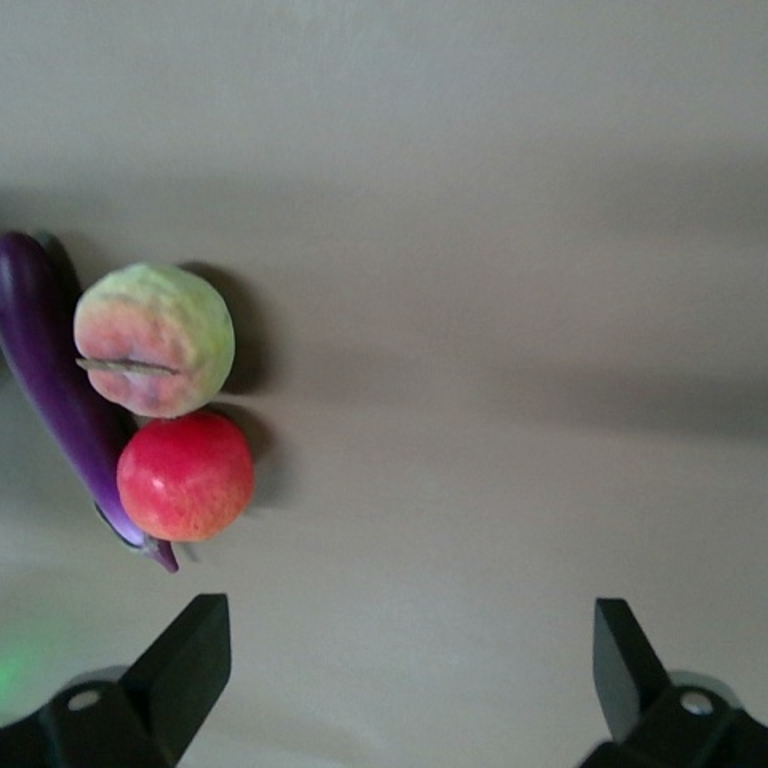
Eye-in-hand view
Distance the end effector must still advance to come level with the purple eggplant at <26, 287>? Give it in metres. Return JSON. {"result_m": 0.203}
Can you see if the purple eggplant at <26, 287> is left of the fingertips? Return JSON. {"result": true}
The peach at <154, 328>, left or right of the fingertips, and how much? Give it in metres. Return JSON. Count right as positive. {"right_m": -0.137}
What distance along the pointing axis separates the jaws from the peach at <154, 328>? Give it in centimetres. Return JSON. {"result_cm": 15.0}
